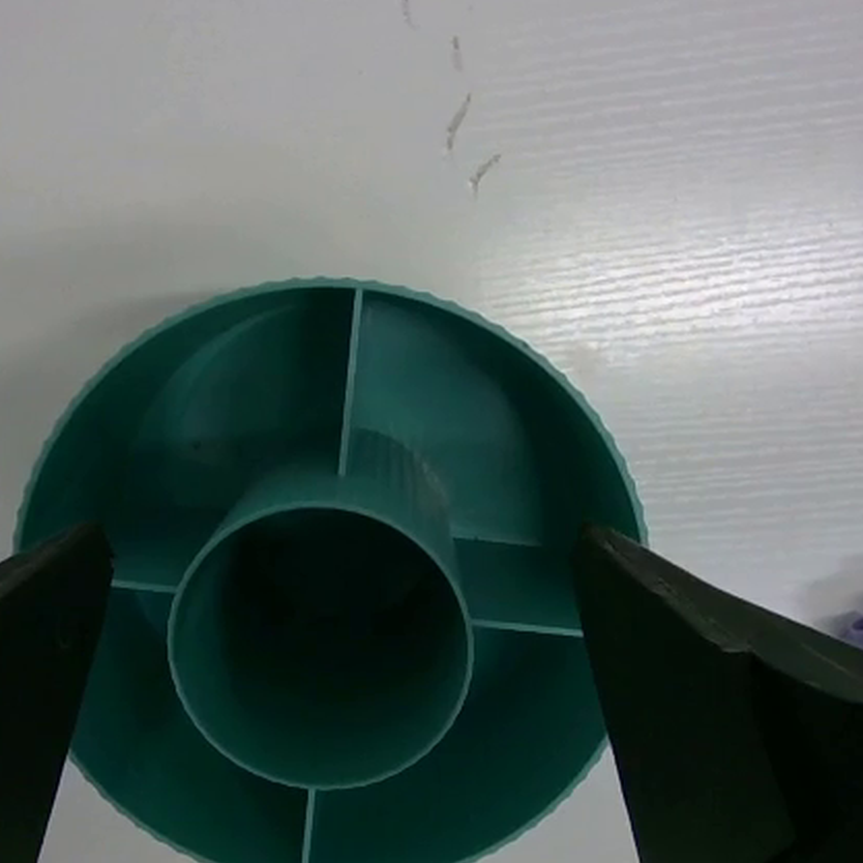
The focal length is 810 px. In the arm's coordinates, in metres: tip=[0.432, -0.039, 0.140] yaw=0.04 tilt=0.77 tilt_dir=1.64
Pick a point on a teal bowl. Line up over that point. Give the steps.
Teal bowl: pixel (340, 481)
Where the gripper would land: (363, 458)
Gap right in the picture ≈ -0.001 m
Gap up in the picture ≈ 0.008 m, ignoring height (the point only appears below the landing spot because of the viewpoint)
Picture right, in the arm's axes = (cos(yaw), sin(yaw)) = (cos(0.04), sin(0.04)) = (0.999, 0.040)
Picture up, in the arm's axes = (-sin(yaw), cos(yaw)) = (-0.040, 0.999)
Move = gap right * picture right + gap up * picture up = -0.001 * (0.999, 0.040) + 0.008 * (-0.040, 0.999) = (-0.001, 0.008) m
Goal = tip + move = (0.432, -0.039) + (-0.001, 0.008) = (0.431, -0.031) m
Length of the move = sqrt((-0.001)^2 + 0.008^2) = 0.008 m
Lined up already (within 0.02 m)? 0.008 < 0.02, so yes
